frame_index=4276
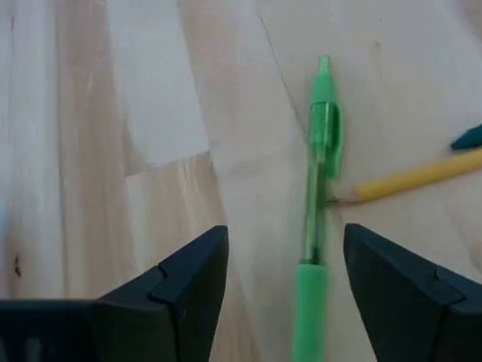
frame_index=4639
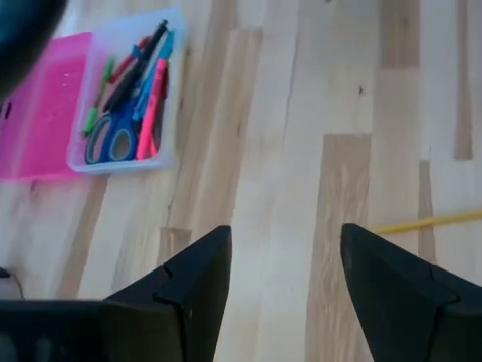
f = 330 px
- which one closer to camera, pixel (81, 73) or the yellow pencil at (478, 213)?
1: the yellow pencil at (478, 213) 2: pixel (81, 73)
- 1
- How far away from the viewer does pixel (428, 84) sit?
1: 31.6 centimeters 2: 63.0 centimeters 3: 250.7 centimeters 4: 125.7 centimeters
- 1
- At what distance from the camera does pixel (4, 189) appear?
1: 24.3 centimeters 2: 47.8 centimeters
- 2
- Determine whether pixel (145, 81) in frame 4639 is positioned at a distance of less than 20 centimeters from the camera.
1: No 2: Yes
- 1
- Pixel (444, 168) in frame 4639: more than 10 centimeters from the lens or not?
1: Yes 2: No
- 1
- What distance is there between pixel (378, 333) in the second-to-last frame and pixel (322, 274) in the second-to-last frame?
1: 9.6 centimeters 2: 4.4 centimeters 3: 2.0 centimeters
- 2
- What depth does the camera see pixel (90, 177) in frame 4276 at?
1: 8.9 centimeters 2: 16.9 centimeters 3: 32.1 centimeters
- 2
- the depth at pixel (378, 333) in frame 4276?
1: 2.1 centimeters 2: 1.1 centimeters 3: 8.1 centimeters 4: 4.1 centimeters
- 3
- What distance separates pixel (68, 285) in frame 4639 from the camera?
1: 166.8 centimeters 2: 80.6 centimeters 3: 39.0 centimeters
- 3
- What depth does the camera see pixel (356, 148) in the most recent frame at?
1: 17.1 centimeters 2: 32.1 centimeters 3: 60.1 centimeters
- 2
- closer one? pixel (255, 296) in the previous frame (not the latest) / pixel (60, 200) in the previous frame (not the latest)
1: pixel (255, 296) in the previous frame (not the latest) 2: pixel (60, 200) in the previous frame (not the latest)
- 1
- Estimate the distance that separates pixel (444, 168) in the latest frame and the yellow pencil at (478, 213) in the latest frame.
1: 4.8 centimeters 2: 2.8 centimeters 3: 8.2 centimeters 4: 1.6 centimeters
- 1
